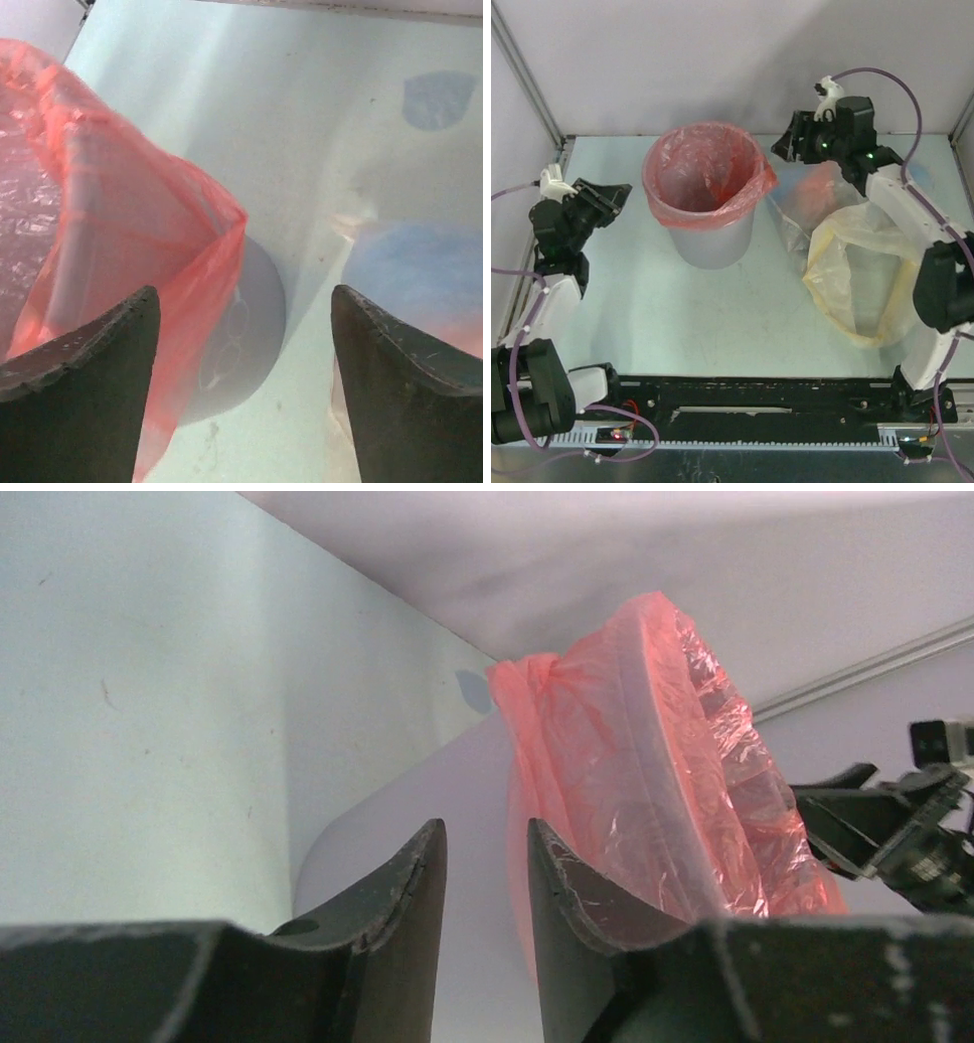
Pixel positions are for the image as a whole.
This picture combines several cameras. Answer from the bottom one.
The gripper's remaining advance to be level with the red-pink bag near (655, 733) is 3.8 cm.
Relative to my fingers, the red-pink bag near (655, 733) is on my right.
